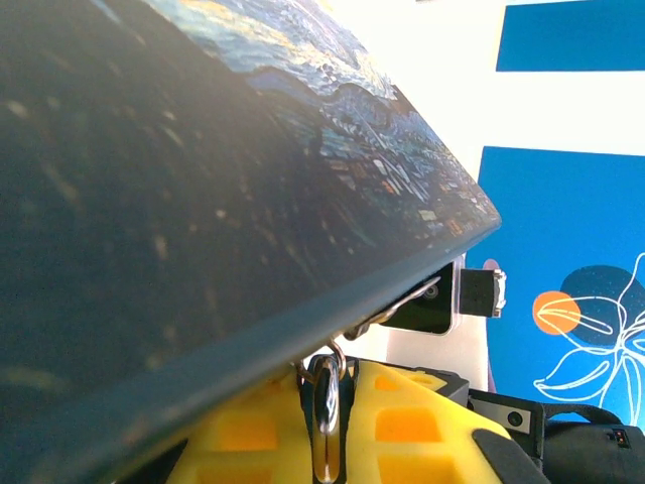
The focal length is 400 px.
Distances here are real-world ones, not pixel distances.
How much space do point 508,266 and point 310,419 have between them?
590 millimetres

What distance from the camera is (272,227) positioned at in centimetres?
6.1

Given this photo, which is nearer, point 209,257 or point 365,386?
point 209,257

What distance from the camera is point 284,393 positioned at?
77 millimetres

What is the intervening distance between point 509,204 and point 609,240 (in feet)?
0.450

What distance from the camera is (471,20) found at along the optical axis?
610 millimetres

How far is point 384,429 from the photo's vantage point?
0.070m

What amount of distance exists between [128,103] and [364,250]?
45 millimetres

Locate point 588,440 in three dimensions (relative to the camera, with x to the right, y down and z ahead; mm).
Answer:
(140, 105, 207)

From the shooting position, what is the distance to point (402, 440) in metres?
0.069

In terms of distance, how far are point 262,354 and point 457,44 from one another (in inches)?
27.06

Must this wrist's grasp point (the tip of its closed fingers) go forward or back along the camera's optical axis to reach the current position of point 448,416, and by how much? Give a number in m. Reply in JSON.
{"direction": "back", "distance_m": 0.026}

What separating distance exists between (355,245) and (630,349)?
2.066ft

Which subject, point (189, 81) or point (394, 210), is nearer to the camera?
point (189, 81)

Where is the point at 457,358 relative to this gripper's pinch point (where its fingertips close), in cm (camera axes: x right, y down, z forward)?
(6.6, 2.5, 10.7)

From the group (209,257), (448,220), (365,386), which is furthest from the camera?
(448,220)

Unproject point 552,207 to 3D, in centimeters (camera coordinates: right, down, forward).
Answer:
(33.1, -4.9, 56.7)

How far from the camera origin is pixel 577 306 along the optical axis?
554 millimetres

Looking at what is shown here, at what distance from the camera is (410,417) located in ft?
0.231

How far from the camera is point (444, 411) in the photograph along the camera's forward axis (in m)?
0.069

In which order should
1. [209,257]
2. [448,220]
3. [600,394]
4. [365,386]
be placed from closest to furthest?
[209,257] → [365,386] → [448,220] → [600,394]

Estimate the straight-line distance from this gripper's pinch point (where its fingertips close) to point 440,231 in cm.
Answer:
4.8

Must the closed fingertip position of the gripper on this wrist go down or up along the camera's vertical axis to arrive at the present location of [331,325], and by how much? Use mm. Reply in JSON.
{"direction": "up", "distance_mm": 22}

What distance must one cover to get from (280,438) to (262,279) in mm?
27

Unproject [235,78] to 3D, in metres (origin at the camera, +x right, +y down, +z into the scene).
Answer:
(-0.017, -0.031, 0.075)

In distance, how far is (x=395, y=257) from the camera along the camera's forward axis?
81mm
